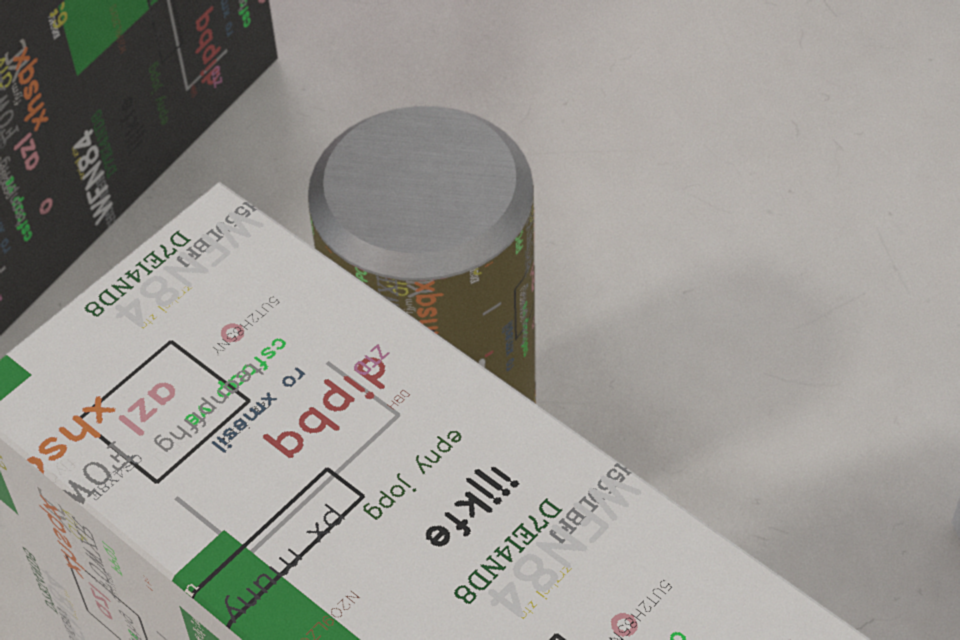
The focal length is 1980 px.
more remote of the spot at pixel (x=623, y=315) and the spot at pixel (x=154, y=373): The spot at pixel (x=623, y=315).
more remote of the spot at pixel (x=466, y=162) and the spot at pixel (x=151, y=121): The spot at pixel (x=151, y=121).
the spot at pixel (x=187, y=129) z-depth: 0.642 meters.
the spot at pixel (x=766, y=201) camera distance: 0.629 meters.
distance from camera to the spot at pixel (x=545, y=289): 0.610 meters.
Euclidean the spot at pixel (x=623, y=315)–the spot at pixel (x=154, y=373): 0.293 meters.
